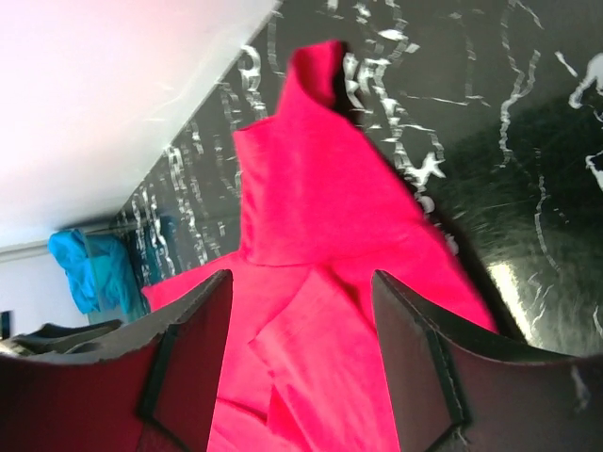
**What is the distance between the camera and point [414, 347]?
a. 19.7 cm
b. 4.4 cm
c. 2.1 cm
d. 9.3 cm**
d. 9.3 cm

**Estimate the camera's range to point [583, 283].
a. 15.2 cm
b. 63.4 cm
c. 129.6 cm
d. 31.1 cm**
a. 15.2 cm

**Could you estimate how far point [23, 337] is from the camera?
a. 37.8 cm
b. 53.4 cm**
b. 53.4 cm

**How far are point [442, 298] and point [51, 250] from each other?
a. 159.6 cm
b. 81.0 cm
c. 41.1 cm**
b. 81.0 cm

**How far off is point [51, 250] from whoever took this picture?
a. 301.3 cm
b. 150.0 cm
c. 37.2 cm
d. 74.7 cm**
d. 74.7 cm

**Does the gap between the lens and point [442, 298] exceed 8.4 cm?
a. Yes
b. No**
a. Yes

